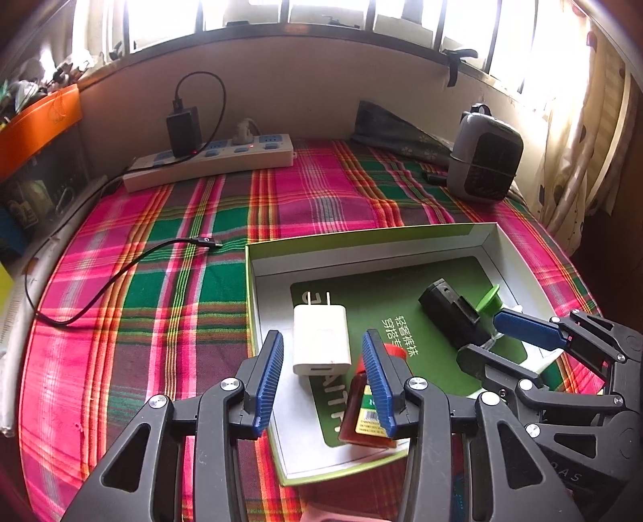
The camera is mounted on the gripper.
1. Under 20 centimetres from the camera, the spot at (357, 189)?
no
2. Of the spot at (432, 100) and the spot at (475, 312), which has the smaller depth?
the spot at (475, 312)
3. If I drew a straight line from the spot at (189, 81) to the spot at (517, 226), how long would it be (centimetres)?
roughly 57 centimetres
